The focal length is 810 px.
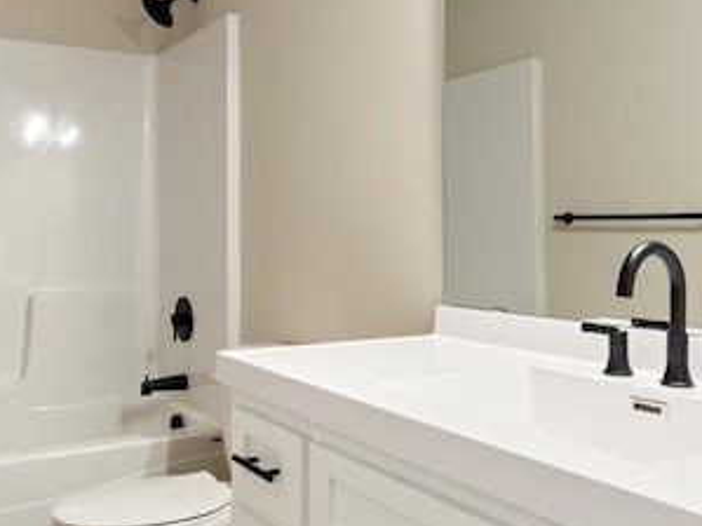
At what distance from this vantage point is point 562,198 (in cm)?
163

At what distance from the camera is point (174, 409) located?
10.5 feet

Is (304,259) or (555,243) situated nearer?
(555,243)

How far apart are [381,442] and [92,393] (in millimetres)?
2523

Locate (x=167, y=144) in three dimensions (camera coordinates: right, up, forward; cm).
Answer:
(-78, 50, 334)

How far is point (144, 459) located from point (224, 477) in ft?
0.98

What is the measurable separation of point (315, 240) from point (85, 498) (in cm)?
95

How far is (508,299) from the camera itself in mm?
1724

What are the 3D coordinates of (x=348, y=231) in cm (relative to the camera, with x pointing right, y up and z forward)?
(-1, 9, 220)

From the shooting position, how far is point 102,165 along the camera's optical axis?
11.0 ft

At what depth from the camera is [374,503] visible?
43.7 inches

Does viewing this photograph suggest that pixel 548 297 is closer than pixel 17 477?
Yes

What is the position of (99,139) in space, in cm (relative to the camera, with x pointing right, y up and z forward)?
(-107, 52, 334)

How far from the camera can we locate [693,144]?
1386 millimetres

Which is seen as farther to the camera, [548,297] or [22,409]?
[22,409]

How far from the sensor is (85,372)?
329cm

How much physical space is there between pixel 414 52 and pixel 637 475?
1351 millimetres

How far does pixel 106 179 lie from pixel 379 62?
172 centimetres

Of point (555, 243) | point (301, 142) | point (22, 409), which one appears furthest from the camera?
point (22, 409)

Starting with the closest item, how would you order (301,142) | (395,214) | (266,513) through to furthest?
(266,513) < (395,214) < (301,142)

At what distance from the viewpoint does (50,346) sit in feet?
10.5

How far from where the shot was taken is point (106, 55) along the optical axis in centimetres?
333

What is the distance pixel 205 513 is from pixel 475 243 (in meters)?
0.99
